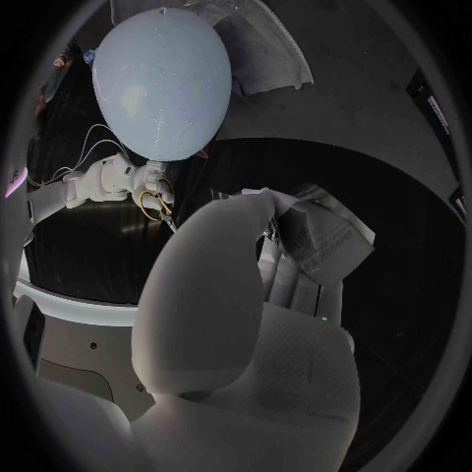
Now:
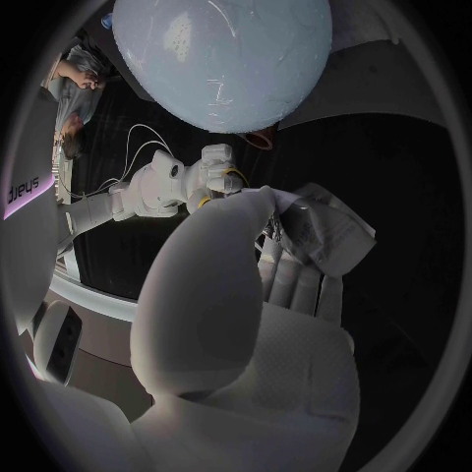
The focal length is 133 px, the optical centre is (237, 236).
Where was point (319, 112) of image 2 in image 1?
[248, 133]
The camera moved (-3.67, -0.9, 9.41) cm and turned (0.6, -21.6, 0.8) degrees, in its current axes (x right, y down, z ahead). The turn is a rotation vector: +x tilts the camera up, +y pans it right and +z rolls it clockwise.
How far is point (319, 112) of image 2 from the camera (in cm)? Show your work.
In image 1: (248, 133)
Lens distortion: too large to triangulate
Estimated depth ≈ 23.3 cm
